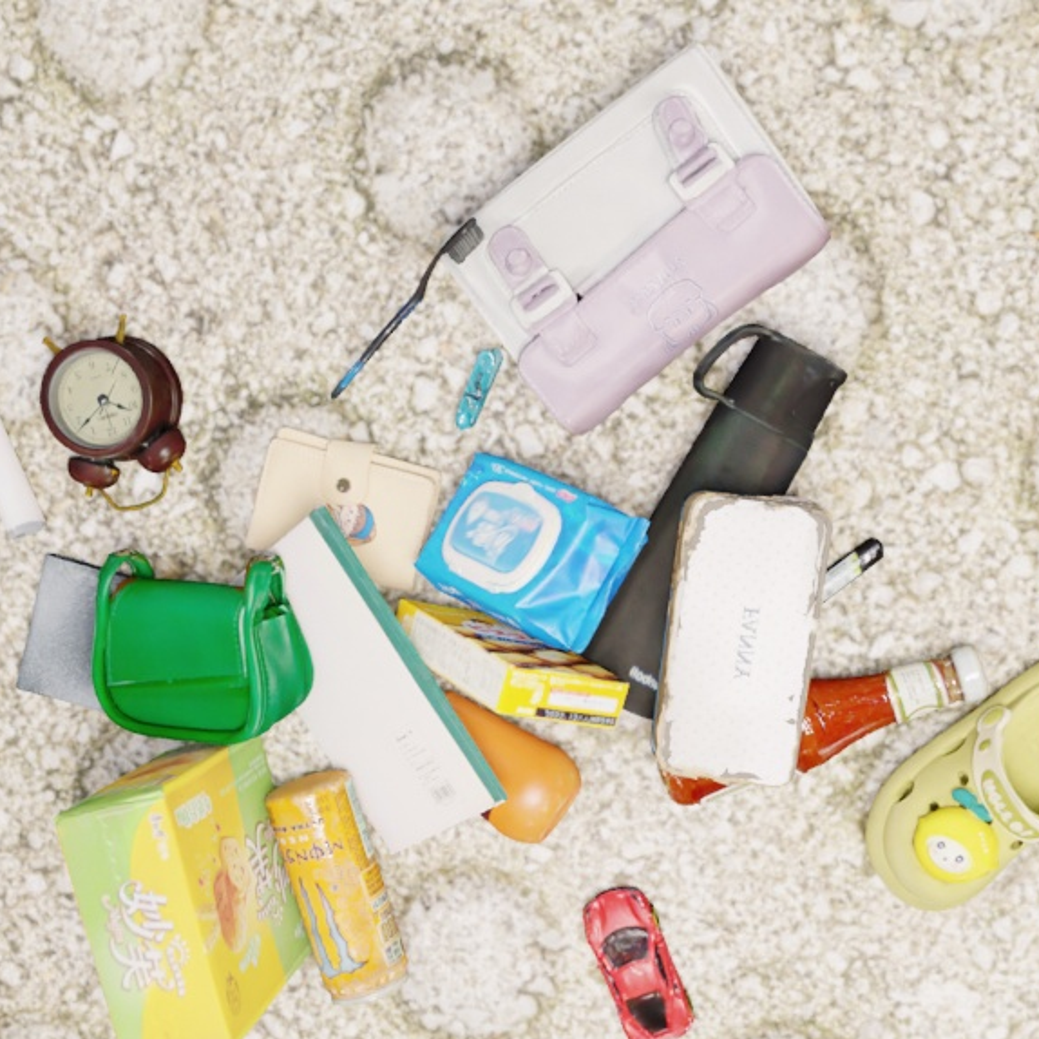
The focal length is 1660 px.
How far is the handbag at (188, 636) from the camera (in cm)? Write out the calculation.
Edge pixels: (91, 655), (311, 657)
Actual size ≈ 13.8 cm
Apparent size = sqrt((311 - 91)^2 + (657 - 655)^2) = 220 px
Depth = focal length * actual size / apparent size = 1660 * 13.8 / 220 = 104.1 cm
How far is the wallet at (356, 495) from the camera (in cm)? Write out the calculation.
Edge pixels: (259, 480), (427, 536)
Actual size ≈ 11.5 cm
Apparent size = sqrt((427 - 259)^2 + (536 - 480)^2) = 177 px
Depth = focal length * actual size / apparent size = 1660 * 11.5 / 177 = 107.9 cm
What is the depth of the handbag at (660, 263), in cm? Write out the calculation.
Edge pixels: (503, 346), (770, 139)
Actual size ≈ 20.3 cm
Apparent size = sqrt((770 - 503)^2 + (346 - 139)^2) = 338 px
Depth = focal length * actual size / apparent size = 1660 * 20.3 / 338 = 99.7 cm
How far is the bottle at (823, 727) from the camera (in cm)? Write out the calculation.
Edge pixels: (664, 785), (977, 655)
Actual size ≈ 21.1 cm
Apparent size = sqrt((977 - 664)^2 + (785 - 655)^2) = 339 px
Depth = focal length * actual size / apparent size = 1660 * 21.1 / 339 = 103.3 cm
